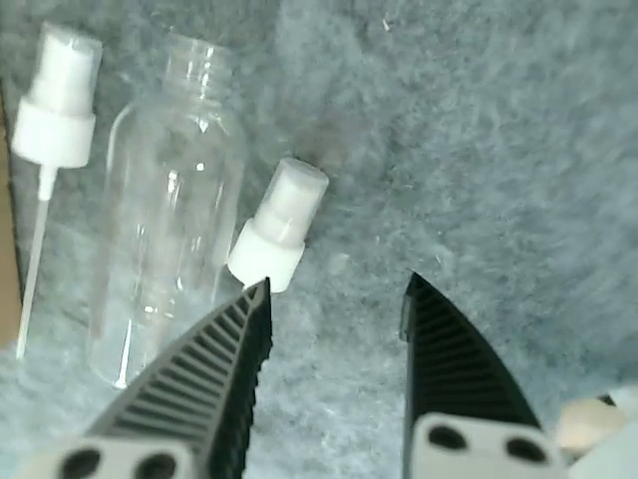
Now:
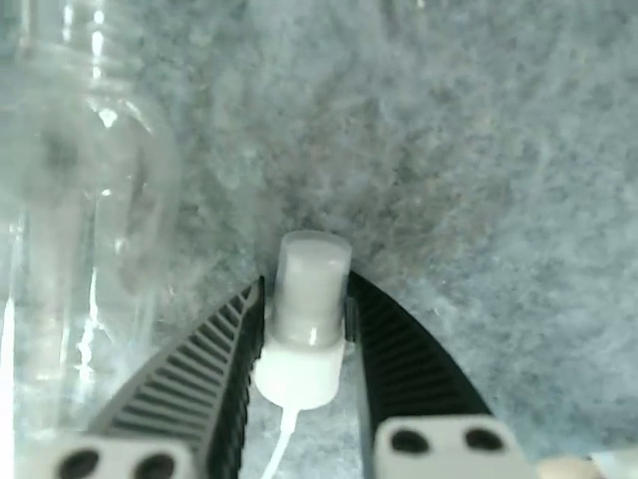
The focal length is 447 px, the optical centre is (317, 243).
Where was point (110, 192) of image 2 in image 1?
[196, 176]
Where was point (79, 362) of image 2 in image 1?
[179, 307]
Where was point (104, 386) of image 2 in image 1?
hidden
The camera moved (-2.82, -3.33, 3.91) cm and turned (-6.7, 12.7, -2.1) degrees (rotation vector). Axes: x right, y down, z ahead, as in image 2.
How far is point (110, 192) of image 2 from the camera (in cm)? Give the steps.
Same point in image 1: (196, 176)
Lens distortion: small
Corrected for the turn = (196, 176) rotated by (6.7, -12.7, 2.1) degrees = (80, 105)
Shift in y = 105 - 192 = -87 px
Pixels from centre = 105 - 243 = -138 px
Depth = (focal length · move down - pixels from centre · move ahead) / shift = (447 · (-3.33) - (-138) · 3.91) / (-87) = (-1488.51 - (-539.58)) / (-87) = -948.93 / (-87) = 10.9 cm
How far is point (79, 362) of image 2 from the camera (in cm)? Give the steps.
Same point in image 1: (179, 307)
Lens distortion: small
Corrected for the turn = (179, 307) rotated by (6.7, -12.7, 2.1) degrees = (61, 250)
Shift in y = 250 - 362 = -112 px
Pixels from centre = 250 - 243 = 7 px
Depth = (focal length · move down - pixels from centre · move ahead) / shift = (447 · (-3.33) - 7 · 3.91) / (-112) = (-1488.51 - 27.37) / (-112) = -1515.88 / (-112) = 13.5 cm
